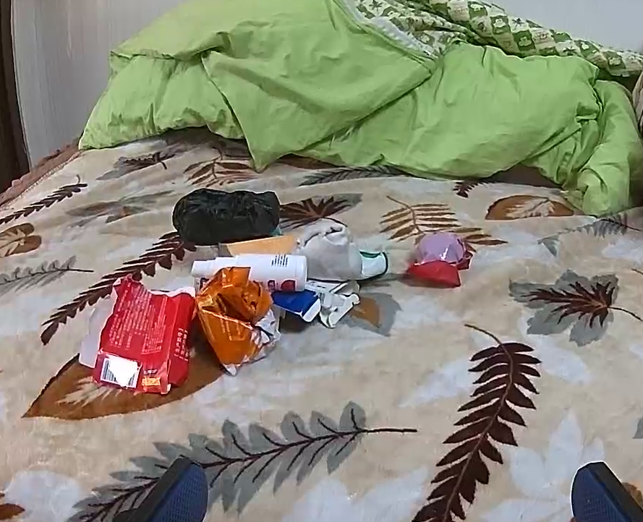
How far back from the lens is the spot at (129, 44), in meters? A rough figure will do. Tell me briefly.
It's 0.87 m away.
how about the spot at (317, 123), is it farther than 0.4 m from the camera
yes
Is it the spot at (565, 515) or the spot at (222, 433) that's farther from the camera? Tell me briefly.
The spot at (222, 433).
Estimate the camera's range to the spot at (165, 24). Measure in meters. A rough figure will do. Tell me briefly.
About 0.81 m from the camera.
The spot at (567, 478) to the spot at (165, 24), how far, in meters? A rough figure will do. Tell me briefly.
They're about 1.00 m apart.
